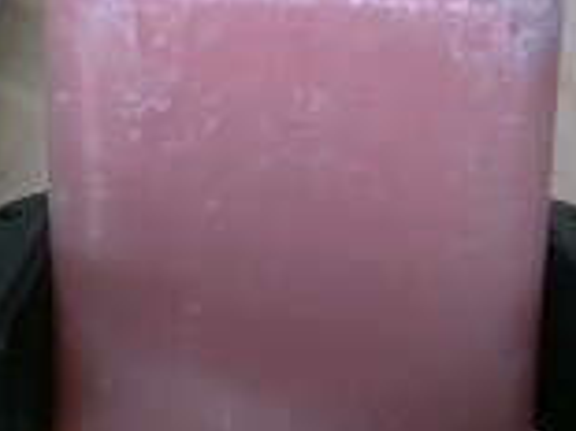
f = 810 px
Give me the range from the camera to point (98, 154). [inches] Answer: 3.1 inches
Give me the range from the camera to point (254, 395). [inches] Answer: 3.3 inches
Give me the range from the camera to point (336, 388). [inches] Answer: 3.3 inches
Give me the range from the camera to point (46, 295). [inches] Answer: 3.3 inches
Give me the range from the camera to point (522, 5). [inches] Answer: 3.0 inches
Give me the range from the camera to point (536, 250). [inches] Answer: 3.3 inches
